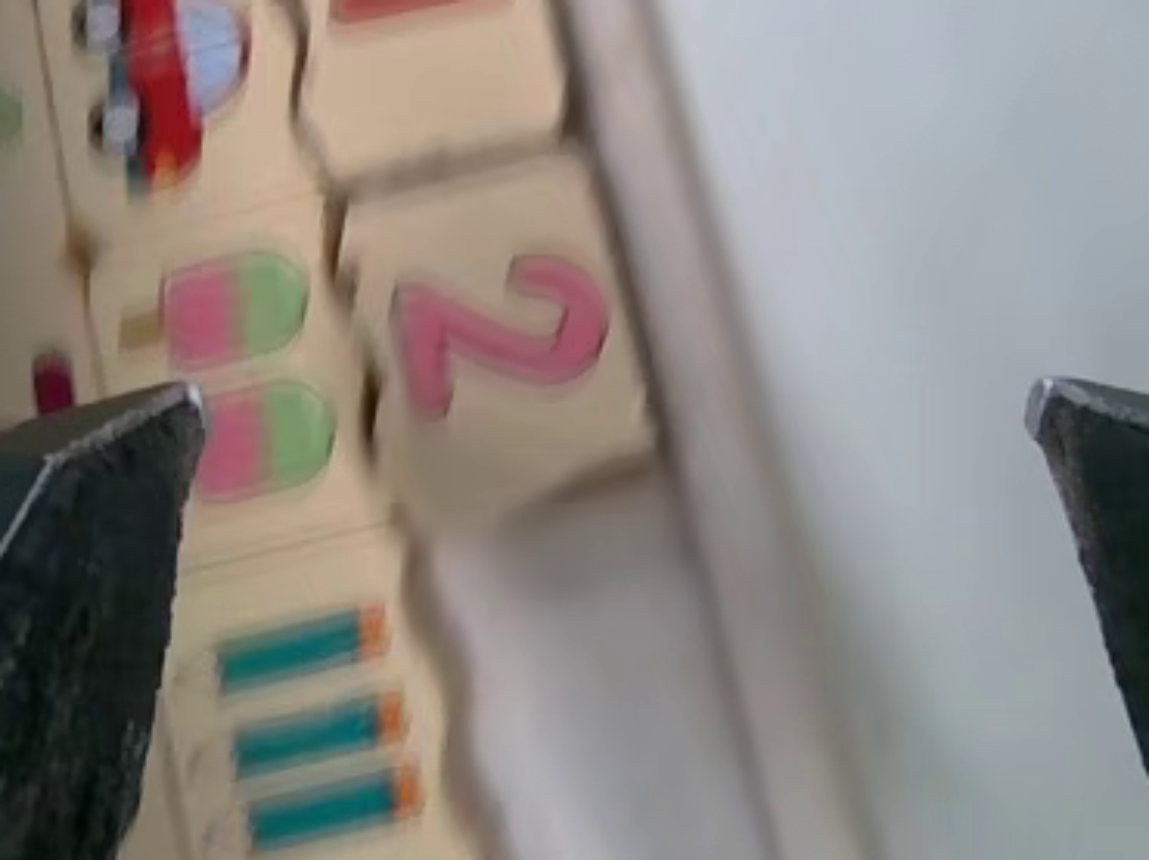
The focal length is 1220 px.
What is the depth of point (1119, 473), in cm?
8.9
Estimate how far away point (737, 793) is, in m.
0.12
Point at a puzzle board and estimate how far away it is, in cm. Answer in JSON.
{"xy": [262, 144], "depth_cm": 13.3}
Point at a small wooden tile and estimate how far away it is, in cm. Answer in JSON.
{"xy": [489, 305], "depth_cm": 12.9}
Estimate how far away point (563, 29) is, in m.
0.13
